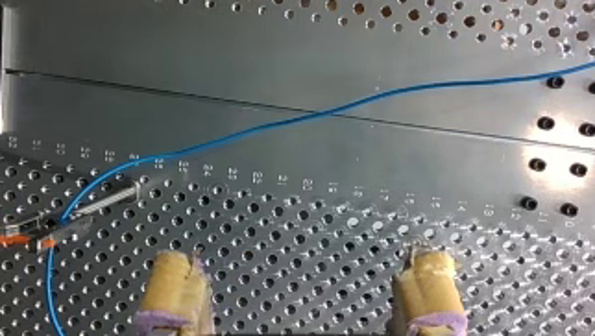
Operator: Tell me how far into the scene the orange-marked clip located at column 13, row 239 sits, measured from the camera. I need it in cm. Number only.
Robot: 28.9
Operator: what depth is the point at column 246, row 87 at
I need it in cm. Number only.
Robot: 42.8
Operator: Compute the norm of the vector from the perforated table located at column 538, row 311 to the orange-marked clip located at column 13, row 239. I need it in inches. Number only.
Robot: 14.7
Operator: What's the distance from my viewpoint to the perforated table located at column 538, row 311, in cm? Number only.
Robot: 43.3
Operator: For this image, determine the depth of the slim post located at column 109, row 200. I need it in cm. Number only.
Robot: 40.0
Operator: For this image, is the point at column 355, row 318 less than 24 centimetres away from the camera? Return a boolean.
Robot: False
